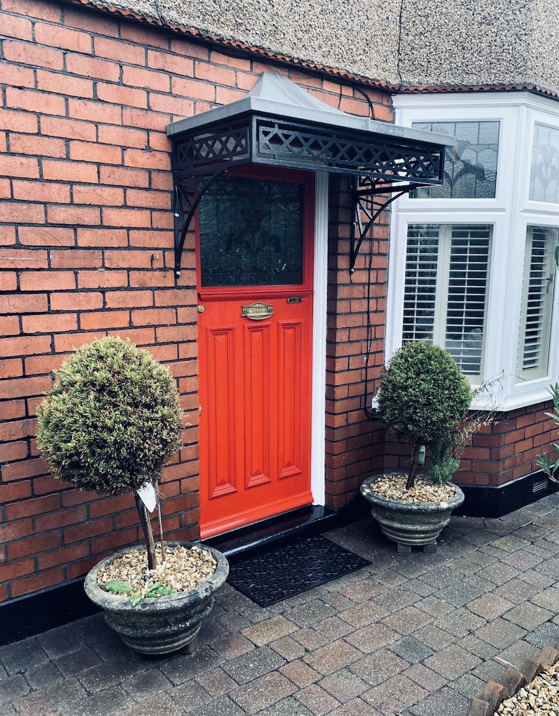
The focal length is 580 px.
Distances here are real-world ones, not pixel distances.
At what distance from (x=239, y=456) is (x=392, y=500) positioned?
3.58 feet

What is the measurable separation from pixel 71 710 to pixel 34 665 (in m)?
0.39

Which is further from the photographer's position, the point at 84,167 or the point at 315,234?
the point at 315,234

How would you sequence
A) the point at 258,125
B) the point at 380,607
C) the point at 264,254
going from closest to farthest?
the point at 258,125, the point at 380,607, the point at 264,254

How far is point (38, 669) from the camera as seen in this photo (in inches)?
111

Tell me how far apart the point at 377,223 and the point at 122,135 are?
2080 millimetres

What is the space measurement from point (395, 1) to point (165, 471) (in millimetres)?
3655

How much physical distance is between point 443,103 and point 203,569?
12.0 feet

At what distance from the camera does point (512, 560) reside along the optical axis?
3.99m

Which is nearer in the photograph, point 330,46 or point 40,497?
point 40,497

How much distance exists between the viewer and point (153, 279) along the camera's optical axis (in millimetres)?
3299

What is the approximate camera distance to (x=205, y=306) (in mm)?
3738

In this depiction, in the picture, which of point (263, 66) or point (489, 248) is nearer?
point (263, 66)

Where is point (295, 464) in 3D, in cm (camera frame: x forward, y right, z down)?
(442, 13, 82)

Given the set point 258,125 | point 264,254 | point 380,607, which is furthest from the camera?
point 264,254

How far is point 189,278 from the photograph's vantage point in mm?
3453

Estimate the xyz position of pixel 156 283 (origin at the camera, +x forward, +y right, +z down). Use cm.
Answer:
(331, -70, -43)

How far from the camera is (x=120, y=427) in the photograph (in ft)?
8.45

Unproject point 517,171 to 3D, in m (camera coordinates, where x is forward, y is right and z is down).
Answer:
(4.36, 1.79, -1.40)

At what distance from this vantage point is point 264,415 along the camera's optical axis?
4.16 metres

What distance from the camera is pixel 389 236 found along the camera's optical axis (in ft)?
14.9

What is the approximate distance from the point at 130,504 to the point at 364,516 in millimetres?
2031

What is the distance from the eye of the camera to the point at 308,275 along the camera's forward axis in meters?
4.26
